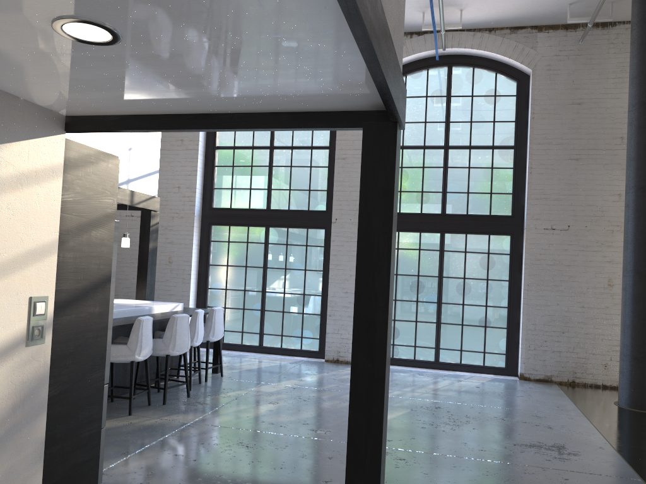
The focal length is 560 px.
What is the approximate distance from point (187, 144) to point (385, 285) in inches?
321

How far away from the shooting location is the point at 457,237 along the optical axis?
9.05 meters

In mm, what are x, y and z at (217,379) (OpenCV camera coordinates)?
(-1378, 1685, 7295)

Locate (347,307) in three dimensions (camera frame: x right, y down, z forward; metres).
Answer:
(0.40, 0.92, 9.10)

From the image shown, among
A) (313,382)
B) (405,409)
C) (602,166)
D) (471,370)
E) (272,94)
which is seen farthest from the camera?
(471,370)

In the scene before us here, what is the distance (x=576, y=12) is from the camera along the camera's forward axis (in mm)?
8104

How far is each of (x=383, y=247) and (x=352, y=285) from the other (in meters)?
6.62

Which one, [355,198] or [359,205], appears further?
[355,198]

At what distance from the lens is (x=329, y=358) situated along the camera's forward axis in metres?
9.14

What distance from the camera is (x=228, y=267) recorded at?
32.7ft

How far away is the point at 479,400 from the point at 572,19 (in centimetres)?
542

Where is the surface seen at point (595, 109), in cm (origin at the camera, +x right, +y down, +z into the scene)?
(406, -211, 834)

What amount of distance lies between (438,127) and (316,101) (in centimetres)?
702

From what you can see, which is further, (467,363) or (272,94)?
(467,363)

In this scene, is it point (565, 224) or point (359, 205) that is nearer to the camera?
point (359, 205)

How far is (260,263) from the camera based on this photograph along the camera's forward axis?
983 centimetres

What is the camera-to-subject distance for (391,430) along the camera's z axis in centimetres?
538

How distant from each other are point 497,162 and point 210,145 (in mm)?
4983

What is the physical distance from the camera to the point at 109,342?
3.71 meters

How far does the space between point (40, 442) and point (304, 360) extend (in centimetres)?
631

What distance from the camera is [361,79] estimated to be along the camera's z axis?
225 cm

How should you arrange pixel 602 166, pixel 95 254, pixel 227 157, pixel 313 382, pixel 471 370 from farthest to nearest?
1. pixel 227 157
2. pixel 471 370
3. pixel 602 166
4. pixel 313 382
5. pixel 95 254

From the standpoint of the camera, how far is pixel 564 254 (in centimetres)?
836
